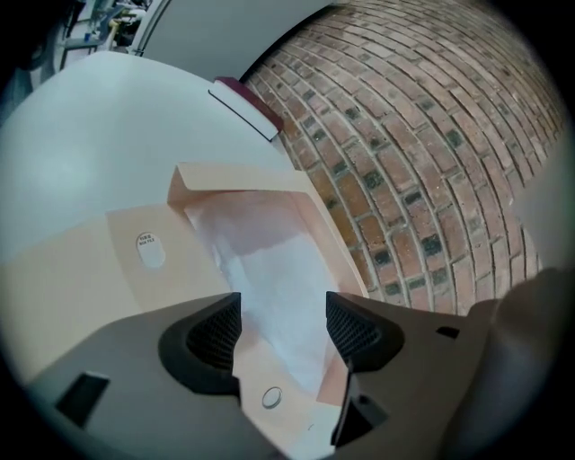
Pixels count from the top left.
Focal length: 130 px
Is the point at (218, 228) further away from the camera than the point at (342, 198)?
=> no
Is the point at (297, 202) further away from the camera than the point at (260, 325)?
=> yes
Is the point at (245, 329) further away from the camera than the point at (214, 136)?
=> no
